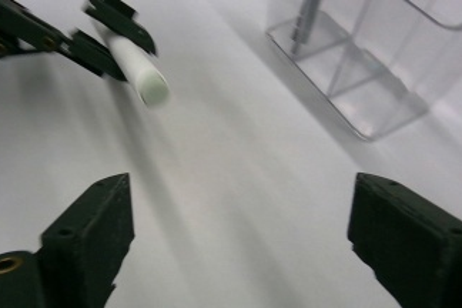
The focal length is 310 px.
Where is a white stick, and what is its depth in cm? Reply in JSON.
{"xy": [147, 81], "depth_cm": 11.8}
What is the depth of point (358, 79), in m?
0.199
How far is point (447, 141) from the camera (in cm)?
20.1
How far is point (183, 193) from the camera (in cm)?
19.0
